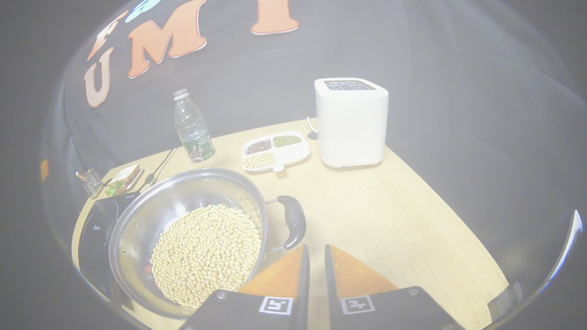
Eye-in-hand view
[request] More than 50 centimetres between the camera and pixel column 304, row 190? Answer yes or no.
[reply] no
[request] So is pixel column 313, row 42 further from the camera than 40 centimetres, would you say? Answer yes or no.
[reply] yes
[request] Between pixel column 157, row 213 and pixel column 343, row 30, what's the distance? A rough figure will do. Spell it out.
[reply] eighty centimetres
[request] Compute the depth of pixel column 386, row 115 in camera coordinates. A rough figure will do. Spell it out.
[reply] twenty-eight centimetres
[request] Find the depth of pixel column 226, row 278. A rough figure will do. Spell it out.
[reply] seventeen centimetres
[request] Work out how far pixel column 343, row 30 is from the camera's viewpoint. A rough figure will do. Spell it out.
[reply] forty-nine centimetres
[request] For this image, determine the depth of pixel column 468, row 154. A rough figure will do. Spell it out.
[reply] forty-three centimetres
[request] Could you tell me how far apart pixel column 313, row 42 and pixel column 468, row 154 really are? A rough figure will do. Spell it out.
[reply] seventy centimetres
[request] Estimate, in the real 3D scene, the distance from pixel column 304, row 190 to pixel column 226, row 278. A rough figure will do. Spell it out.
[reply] twenty centimetres
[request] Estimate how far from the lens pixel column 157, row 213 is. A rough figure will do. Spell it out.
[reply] twenty-five centimetres
